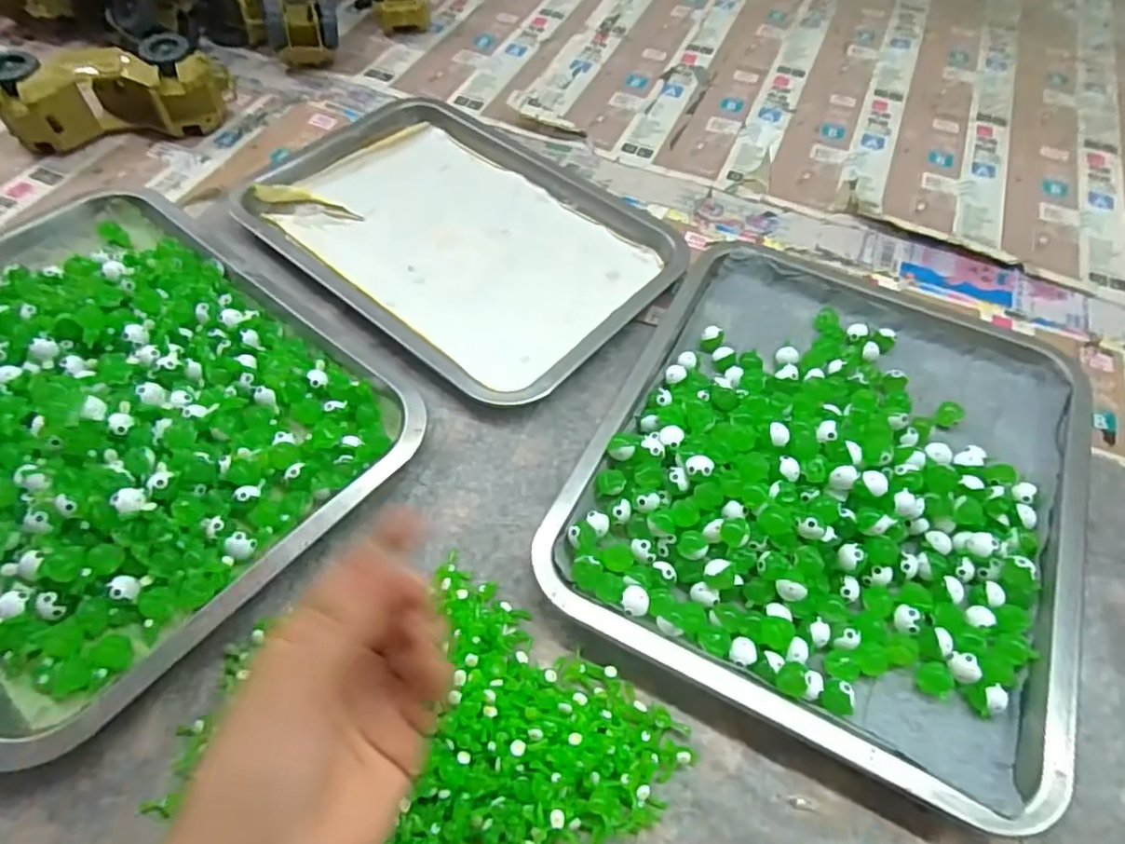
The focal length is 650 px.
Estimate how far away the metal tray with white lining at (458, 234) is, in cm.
49.9
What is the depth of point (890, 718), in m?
0.362
